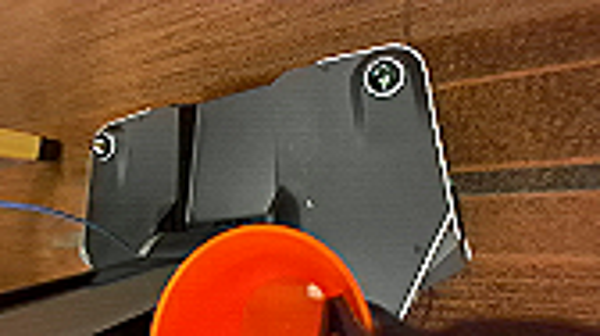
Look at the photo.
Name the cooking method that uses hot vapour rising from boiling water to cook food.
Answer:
Steaming
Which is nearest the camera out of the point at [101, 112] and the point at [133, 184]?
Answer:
the point at [133, 184]
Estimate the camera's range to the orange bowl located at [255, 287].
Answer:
around 172 millimeters
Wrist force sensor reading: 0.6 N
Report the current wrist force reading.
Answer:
0.6 N
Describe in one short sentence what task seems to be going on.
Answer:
The gripper seems to be handling a round orange object near a dark grey plastic base.
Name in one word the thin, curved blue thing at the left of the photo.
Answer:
Wire
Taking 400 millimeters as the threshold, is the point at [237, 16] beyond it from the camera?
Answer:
yes
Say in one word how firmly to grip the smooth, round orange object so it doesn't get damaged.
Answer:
Gently
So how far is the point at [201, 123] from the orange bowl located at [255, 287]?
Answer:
around 499 millimeters
